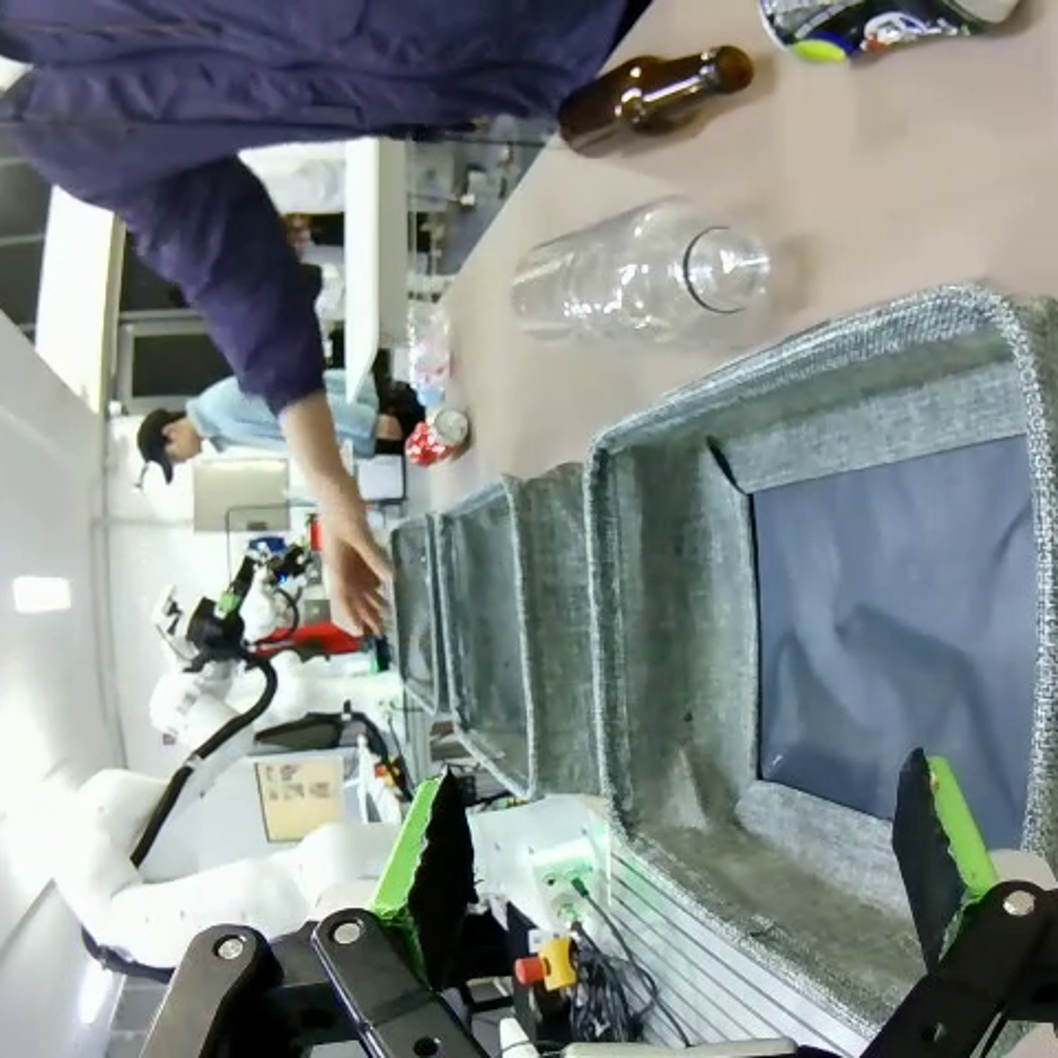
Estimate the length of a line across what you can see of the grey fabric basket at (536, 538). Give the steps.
True size ≈ 22.1 cm
Opposite edges: (506, 478), (527, 797)
Size in the image = √((527 − 506)² + (797 − 478)²) = 320 px
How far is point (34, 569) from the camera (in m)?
3.997
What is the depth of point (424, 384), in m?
1.071
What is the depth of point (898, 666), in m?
0.308
